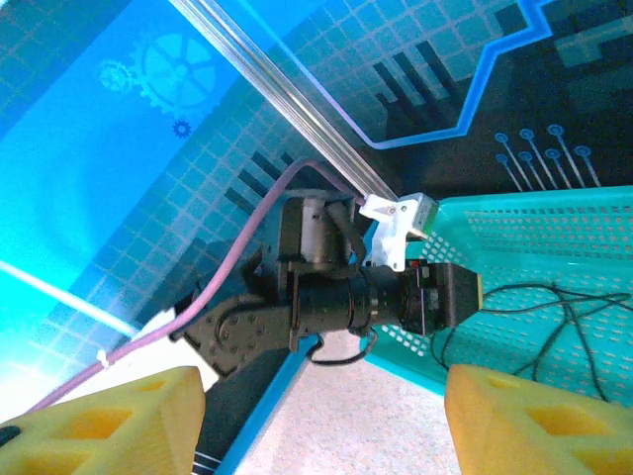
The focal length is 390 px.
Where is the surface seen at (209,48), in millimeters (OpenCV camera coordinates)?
(-188, -333, 665)

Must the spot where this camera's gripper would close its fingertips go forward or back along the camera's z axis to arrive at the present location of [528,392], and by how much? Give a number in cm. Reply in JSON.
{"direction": "back", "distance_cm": 1.9}

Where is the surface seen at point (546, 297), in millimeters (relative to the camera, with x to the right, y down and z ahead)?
(286, 70, 480)

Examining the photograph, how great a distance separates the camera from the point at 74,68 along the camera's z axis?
57.2cm

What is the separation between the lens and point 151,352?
0.913ft

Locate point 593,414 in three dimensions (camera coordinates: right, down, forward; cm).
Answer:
(4.8, 3.0, 6.6)

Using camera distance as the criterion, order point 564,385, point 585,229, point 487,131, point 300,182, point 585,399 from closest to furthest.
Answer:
point 585,399 → point 564,385 → point 585,229 → point 487,131 → point 300,182

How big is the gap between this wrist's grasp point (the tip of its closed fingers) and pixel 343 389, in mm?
576

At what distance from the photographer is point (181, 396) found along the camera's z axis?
8.1 cm

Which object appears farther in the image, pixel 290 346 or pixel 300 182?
pixel 300 182

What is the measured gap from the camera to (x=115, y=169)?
613 millimetres

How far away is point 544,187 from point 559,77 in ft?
0.637

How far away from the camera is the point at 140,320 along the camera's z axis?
65.1 centimetres

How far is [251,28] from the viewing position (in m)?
0.642

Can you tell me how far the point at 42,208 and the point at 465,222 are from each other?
623 millimetres

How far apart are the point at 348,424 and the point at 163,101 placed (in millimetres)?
593

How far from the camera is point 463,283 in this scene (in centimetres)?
35.1

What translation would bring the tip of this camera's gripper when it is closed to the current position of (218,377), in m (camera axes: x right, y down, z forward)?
(-0.075, 0.066, 0.193)

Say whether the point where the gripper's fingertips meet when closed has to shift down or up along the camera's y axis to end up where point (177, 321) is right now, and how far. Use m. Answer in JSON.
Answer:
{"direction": "down", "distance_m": 0.022}

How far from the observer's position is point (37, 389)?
0.586 meters

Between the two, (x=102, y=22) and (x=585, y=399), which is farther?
(x=102, y=22)

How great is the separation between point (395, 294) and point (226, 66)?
21.40 inches

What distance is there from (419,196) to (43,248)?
55.2 centimetres

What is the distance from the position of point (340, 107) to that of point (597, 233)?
0.444m

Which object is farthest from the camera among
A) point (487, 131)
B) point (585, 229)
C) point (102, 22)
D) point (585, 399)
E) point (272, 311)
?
point (102, 22)

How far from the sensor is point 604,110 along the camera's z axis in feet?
1.351

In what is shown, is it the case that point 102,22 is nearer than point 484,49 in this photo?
No
